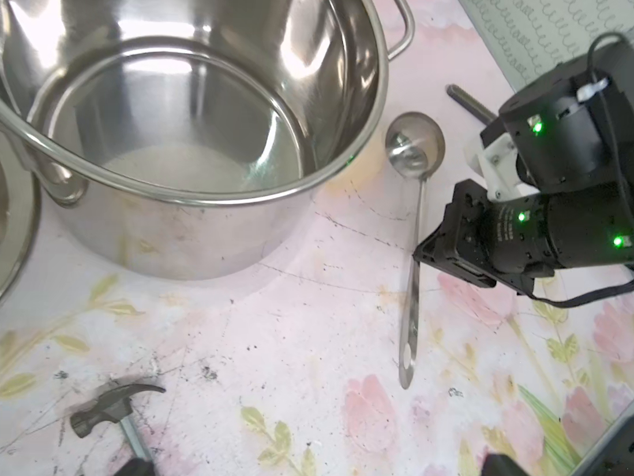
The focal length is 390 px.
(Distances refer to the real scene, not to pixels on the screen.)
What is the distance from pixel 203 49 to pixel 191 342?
0.29 meters

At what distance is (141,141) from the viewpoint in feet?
1.25

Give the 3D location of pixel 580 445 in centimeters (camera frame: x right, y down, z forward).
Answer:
(29.8, 22.0, 42.9)

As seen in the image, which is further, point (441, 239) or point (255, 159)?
point (255, 159)

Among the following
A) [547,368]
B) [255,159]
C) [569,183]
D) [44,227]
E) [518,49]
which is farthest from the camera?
[518,49]

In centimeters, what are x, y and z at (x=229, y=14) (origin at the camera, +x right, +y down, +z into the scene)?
(-8.6, -20.4, 39.2)

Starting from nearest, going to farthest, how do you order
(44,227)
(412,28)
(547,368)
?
1. (412,28)
2. (44,227)
3. (547,368)

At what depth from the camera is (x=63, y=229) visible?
33.3 centimetres

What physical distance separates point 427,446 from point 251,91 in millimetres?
394

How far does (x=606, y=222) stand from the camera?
0.24 m

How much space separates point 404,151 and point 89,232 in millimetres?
358

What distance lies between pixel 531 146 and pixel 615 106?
1.74 inches

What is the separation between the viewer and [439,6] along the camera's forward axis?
62.8 centimetres

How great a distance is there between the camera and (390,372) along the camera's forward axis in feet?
1.26

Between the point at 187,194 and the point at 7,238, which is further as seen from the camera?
the point at 7,238

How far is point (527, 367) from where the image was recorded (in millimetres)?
442

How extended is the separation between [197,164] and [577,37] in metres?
0.59

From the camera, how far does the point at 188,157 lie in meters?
0.39

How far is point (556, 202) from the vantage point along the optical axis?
26.9cm

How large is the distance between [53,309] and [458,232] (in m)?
0.33

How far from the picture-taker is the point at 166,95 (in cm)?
40.7

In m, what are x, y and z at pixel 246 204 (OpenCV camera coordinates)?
(-0.038, -0.016, 0.212)
